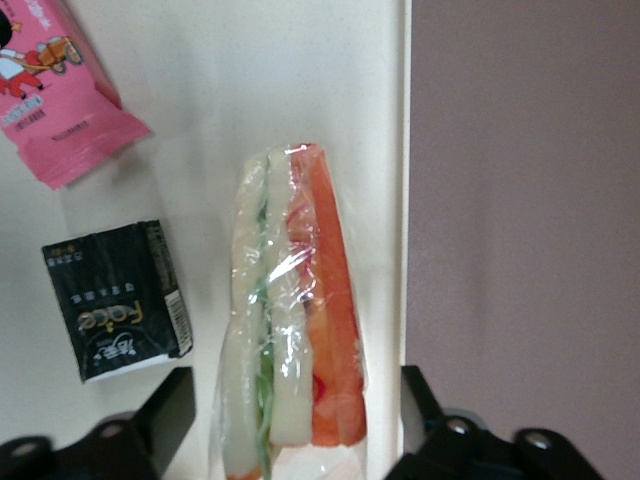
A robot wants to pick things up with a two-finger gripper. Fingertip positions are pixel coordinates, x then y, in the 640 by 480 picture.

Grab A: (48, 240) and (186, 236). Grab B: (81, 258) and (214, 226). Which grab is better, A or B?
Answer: A

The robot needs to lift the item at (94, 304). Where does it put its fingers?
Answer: [[115, 215], [140, 371]]

